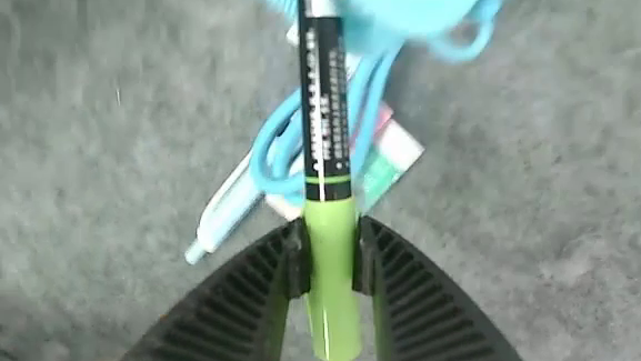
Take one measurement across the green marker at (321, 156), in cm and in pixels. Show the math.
Real size ≈ 1.2 cm
Edge pixels: (304, 157), (349, 156)
Size in pixels = √((349 − 304)² + (157 − 156)²) = 45 px
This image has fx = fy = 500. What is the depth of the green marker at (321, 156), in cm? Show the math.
Distance from the camera = focal length × real size ÷ size in pixels = 500 × 1.2 ÷ 45 = 13.3 cm
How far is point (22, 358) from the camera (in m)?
0.22
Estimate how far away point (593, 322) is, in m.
0.25
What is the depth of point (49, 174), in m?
0.20
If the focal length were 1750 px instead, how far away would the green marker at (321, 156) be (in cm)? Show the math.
Distance from the camera = focal length × real size ÷ size in pixels = 1750 × 1.2 ÷ 45 = 46.7 cm
